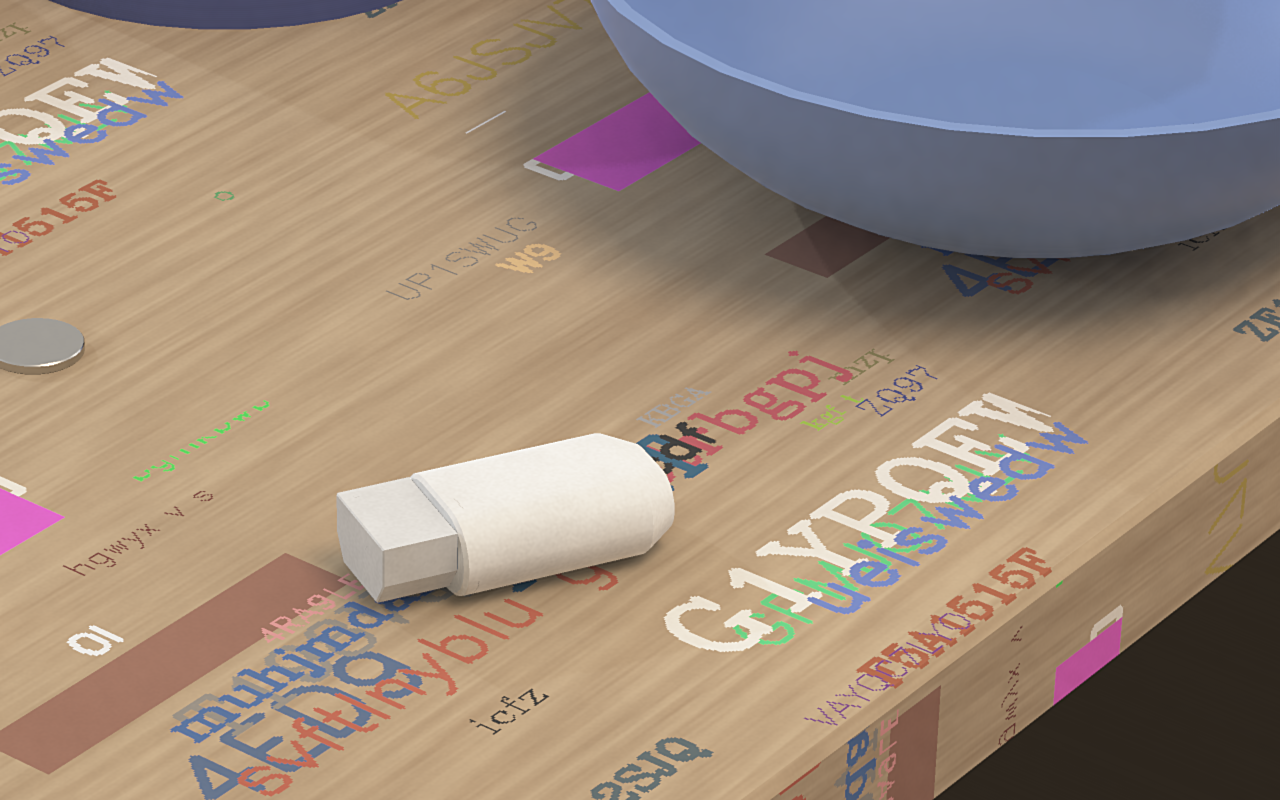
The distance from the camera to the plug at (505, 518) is 87 centimetres.
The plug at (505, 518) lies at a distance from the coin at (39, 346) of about 12 centimetres.
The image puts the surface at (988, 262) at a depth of 98 centimetres.
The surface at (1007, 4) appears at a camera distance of 107 centimetres.
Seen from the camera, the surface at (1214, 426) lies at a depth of 93 centimetres.
